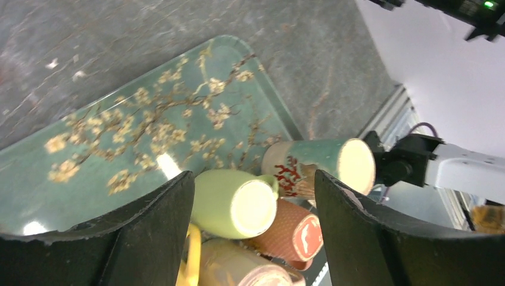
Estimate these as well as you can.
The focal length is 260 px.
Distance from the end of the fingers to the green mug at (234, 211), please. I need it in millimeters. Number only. 115
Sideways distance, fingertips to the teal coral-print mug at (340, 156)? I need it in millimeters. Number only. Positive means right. +99
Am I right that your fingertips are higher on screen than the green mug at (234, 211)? yes
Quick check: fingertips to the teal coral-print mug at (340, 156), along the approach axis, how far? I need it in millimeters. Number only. 95
